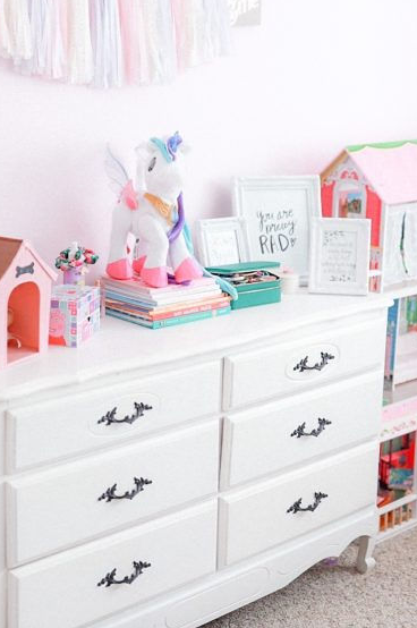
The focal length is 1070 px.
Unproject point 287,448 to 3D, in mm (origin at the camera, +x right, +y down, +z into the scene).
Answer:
(188, 321, 2608)

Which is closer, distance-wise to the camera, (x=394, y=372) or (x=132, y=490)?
(x=132, y=490)

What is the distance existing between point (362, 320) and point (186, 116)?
0.70m

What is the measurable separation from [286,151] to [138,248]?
0.72m

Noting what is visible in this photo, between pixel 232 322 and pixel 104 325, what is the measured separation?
30 centimetres

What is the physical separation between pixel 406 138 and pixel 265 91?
2.30 feet

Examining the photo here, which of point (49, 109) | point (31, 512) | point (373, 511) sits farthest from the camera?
point (373, 511)

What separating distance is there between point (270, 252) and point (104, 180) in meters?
0.56

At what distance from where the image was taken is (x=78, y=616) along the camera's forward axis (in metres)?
2.22

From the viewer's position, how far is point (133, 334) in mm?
2398

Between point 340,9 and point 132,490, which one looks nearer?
point 132,490

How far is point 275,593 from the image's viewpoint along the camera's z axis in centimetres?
281

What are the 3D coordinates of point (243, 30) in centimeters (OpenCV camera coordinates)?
(10, -78, 290)

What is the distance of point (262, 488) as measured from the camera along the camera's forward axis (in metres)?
2.57

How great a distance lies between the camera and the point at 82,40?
8.02ft

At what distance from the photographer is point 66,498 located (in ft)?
7.03

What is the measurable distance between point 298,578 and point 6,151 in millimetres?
1362

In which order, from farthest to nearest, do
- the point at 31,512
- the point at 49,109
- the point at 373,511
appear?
the point at 373,511 > the point at 49,109 > the point at 31,512

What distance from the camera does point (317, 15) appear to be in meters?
3.12

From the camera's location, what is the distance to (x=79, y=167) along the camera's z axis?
8.43 feet

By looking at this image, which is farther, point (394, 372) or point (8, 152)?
point (394, 372)

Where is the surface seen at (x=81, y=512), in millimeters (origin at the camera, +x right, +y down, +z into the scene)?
(-257, 400, 2175)

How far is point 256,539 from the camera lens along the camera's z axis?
2.58 m
